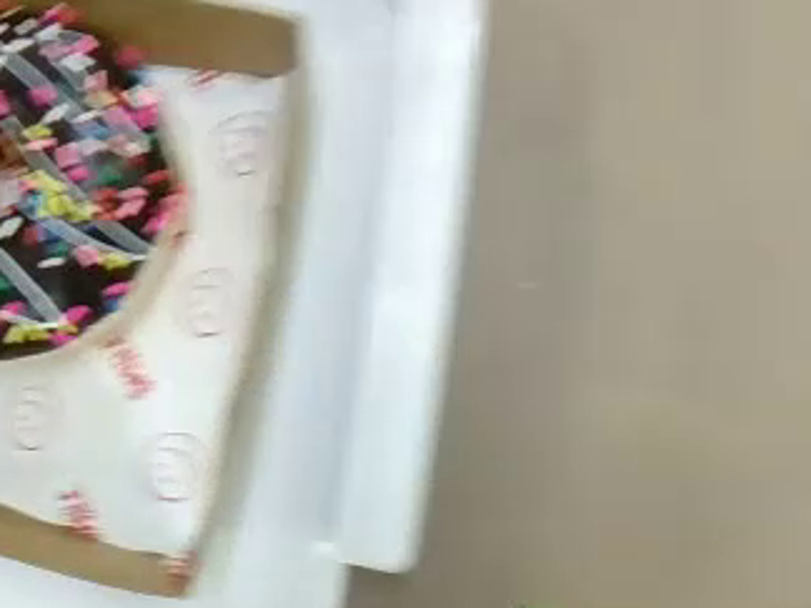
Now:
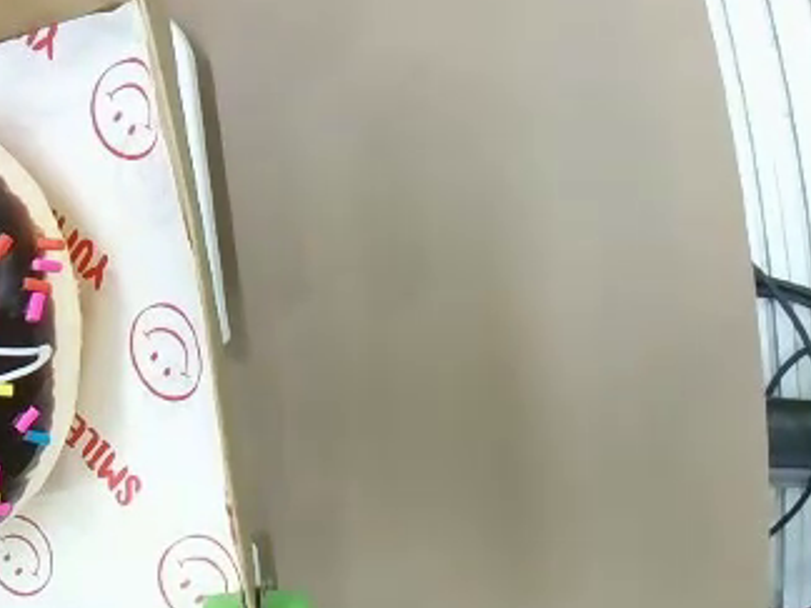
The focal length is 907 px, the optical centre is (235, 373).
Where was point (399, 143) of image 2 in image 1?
[782, 294]
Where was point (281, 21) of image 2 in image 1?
[633, 8]
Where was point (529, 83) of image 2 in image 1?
out of view
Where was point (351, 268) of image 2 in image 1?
[645, 486]
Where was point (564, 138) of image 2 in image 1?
out of view
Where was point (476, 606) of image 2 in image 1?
out of view
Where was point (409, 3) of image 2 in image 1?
out of view
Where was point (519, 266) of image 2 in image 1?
out of view
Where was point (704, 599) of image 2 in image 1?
out of view
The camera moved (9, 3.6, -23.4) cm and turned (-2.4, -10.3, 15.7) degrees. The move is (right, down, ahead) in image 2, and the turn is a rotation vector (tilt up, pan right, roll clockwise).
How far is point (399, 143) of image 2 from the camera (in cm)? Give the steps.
Match in image 1: (782, 294)
Lens distortion: too large to triangulate
Depth ~ 41.2 cm
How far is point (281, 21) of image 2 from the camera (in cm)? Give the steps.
Match in image 1: (633, 8)
Lens distortion: too large to triangulate
Depth ~ 42.6 cm
